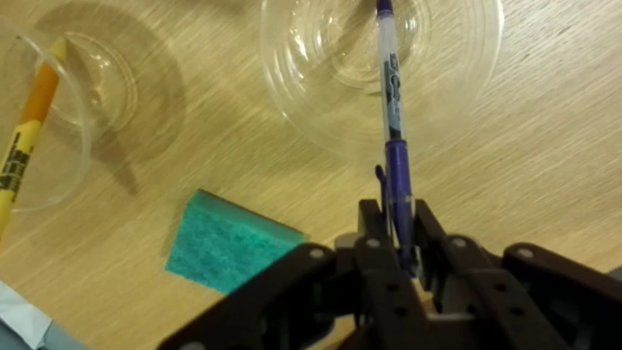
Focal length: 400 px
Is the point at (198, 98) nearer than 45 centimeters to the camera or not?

Yes.

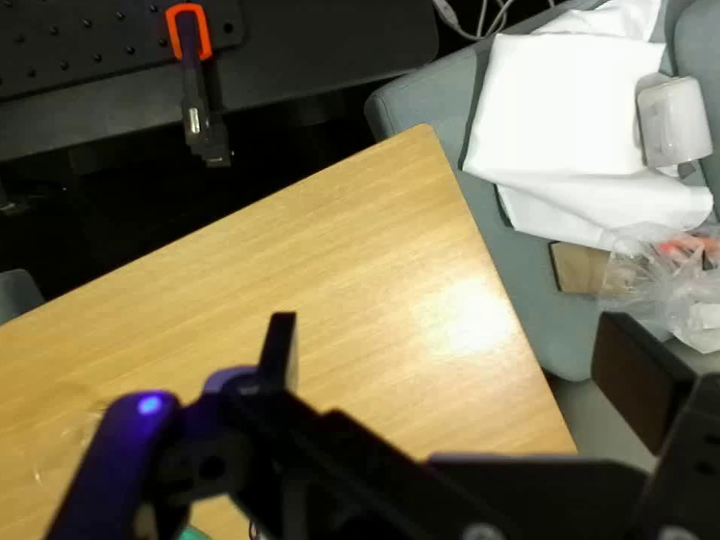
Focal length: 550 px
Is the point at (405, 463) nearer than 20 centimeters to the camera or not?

Yes.

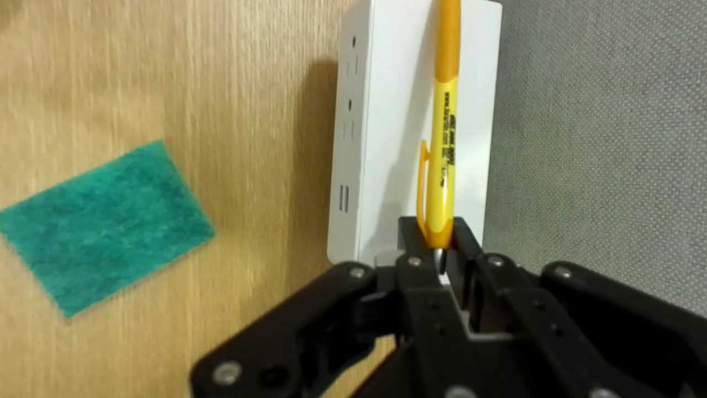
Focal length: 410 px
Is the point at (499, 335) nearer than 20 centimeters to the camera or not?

Yes.

